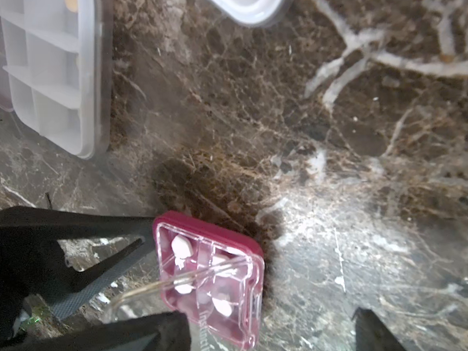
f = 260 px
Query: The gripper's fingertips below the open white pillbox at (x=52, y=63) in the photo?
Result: Yes.
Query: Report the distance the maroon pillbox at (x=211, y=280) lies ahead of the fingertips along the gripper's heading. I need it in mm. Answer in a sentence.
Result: For the fingertips to be even with the maroon pillbox at (x=211, y=280), the arm must advance 39 millimetres.
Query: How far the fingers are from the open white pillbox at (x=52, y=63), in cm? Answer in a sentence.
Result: From the fingertips, the distance to the open white pillbox at (x=52, y=63) comes to 17.2 centimetres.
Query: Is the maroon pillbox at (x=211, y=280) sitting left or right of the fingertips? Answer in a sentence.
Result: With the gripper as reference, the maroon pillbox at (x=211, y=280) sits to the left.
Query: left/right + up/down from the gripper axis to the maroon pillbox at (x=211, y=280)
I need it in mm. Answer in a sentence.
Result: The in-plane displacement from the gripper axis to the maroon pillbox at (x=211, y=280) amounts to 33 millimetres to the left and 21 millimetres down.
